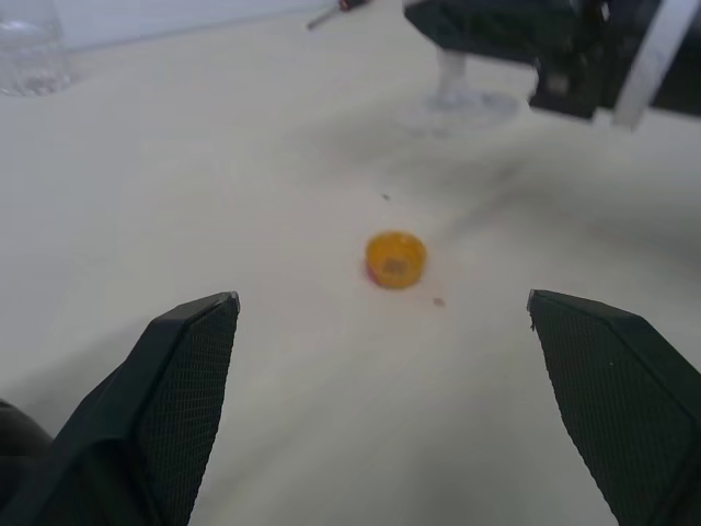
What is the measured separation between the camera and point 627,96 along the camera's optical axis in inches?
6.46

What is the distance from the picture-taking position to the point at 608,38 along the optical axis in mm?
159

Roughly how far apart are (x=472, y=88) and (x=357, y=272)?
0.779 feet

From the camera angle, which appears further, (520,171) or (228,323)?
(520,171)

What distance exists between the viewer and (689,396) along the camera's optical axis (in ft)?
0.197

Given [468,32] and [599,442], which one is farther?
[468,32]

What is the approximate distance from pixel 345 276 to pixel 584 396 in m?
0.136

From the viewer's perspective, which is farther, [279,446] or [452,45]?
[452,45]

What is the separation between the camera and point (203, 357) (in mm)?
79

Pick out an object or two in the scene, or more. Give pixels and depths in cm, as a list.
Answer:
- small yellow cap (397,259): 20.6 cm

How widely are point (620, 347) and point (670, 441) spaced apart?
15 millimetres

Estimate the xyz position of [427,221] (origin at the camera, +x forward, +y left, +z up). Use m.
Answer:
(0.236, -0.042, 0.024)

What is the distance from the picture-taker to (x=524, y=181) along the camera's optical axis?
0.263 metres

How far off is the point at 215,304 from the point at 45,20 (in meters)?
0.424

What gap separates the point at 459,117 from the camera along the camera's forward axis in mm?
326

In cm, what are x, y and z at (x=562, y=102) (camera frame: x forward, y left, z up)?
(18.5, -9.2, 7.1)

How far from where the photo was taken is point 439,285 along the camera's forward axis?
202 mm

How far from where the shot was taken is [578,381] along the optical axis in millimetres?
82
